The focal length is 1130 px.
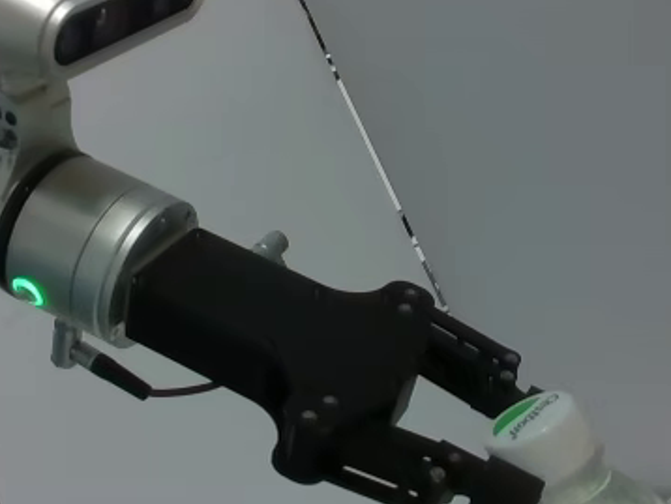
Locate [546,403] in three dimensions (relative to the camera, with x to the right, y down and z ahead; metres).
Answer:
(0.071, 0.051, 0.382)

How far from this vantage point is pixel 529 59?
75.8 cm

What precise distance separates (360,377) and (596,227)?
1.443ft

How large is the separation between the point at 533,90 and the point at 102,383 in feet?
1.27

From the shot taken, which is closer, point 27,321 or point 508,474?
point 508,474

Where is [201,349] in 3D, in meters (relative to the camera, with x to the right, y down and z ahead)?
(-0.044, 0.032, 0.374)

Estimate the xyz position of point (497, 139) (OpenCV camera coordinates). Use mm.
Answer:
(117, -81, 822)

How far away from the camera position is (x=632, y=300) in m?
0.77

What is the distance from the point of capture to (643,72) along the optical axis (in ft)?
2.22

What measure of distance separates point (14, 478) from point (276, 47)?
412mm

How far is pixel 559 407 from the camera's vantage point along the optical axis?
377 millimetres

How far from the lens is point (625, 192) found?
73.1 cm

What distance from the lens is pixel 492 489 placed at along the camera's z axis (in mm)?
365

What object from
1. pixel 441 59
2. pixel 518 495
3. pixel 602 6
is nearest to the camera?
pixel 518 495

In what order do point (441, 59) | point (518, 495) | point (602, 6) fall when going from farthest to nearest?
point (441, 59) → point (602, 6) → point (518, 495)

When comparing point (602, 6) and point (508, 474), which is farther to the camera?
point (602, 6)

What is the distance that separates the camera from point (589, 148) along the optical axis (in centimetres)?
74.3

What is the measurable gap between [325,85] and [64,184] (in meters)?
0.61

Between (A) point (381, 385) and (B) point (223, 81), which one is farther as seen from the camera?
(B) point (223, 81)

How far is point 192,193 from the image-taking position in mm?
921

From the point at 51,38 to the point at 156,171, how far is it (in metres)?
0.58

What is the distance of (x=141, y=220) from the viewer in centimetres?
37.5

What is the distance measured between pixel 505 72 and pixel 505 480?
1.534ft
